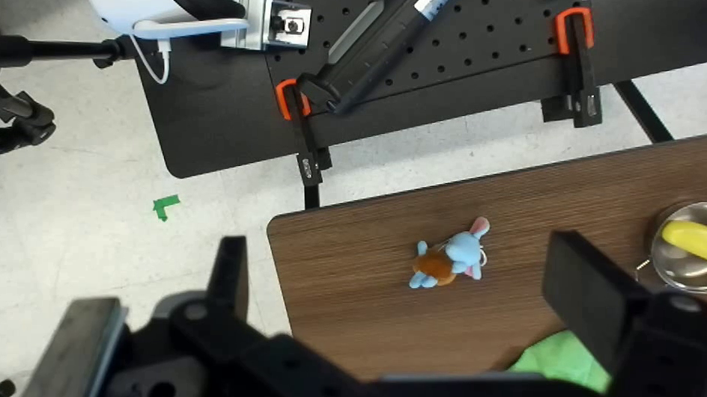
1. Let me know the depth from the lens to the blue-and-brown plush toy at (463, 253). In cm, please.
62.4 cm
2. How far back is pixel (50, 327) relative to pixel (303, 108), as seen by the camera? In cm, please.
100.3 cm
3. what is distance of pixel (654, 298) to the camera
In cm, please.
12.7 cm
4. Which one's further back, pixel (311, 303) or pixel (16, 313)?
pixel (16, 313)
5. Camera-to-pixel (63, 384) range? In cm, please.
8.8 cm
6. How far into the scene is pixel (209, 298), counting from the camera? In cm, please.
11.7 cm
